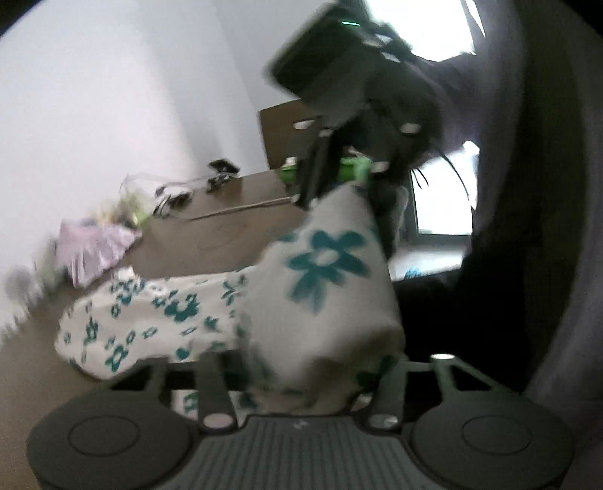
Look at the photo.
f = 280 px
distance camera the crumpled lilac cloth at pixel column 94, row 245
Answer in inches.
18.7 in

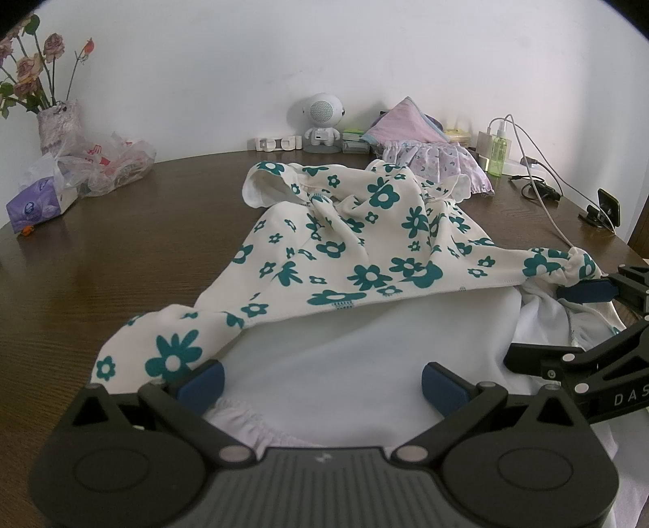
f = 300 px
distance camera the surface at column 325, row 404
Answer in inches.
5.7 in

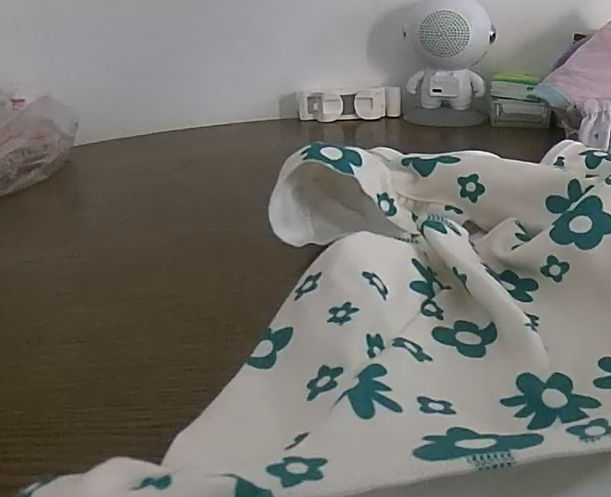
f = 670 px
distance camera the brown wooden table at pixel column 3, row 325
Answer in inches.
13.1 in

